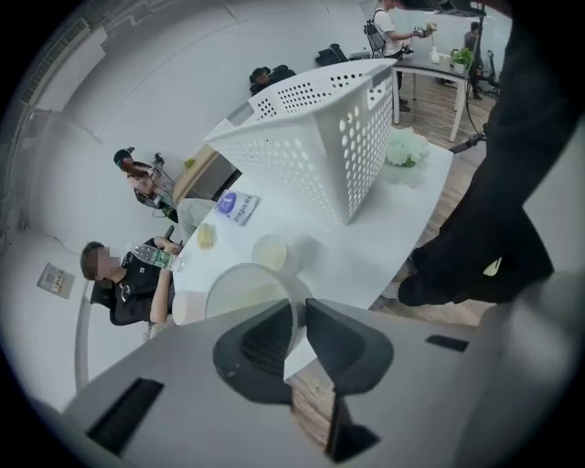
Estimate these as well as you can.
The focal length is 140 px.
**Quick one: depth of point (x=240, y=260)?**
33.2 cm

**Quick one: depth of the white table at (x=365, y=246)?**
22.0 cm

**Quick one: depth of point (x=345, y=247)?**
23.6 cm

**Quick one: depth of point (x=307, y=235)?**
27.9 cm

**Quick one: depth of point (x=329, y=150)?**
10.6 cm

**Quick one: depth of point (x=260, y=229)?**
34.2 cm

